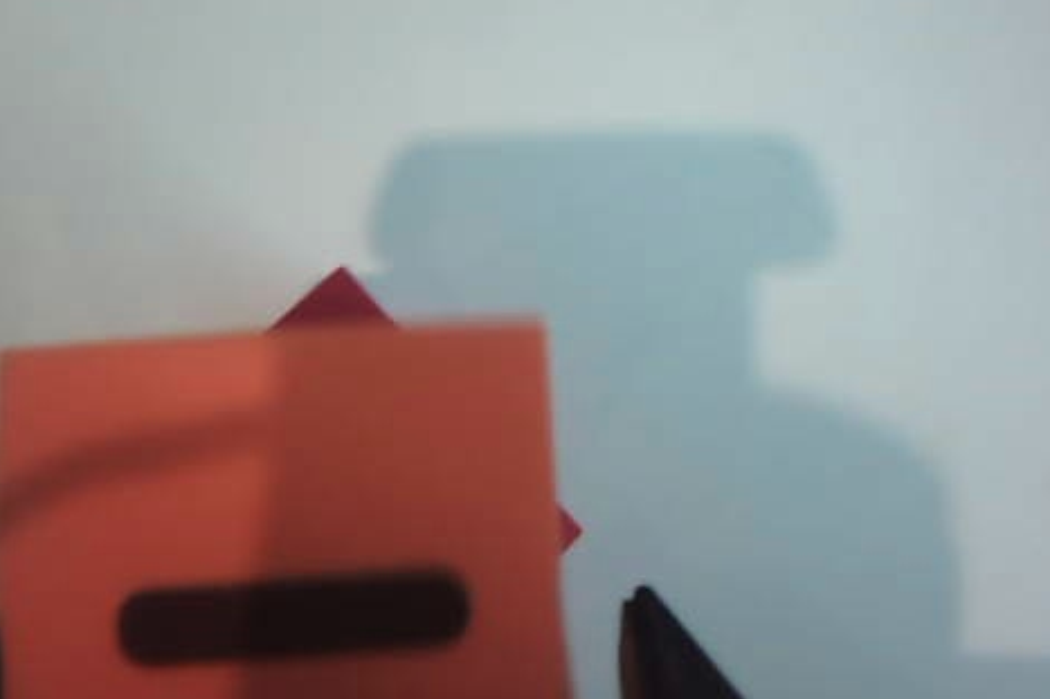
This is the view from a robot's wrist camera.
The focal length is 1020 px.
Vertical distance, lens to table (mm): 193
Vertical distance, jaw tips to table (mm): 93
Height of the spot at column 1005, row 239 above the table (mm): 0
